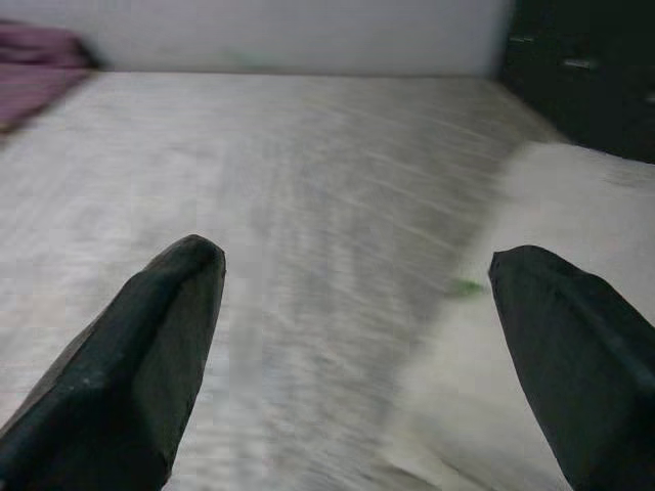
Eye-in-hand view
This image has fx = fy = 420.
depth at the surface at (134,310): 6.6 centimeters
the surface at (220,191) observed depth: 74.3 centimeters
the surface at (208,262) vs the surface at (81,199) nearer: the surface at (208,262)
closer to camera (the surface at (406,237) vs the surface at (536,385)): the surface at (536,385)
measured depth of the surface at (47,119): 96.5 centimeters
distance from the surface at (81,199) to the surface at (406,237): 55.4 centimeters
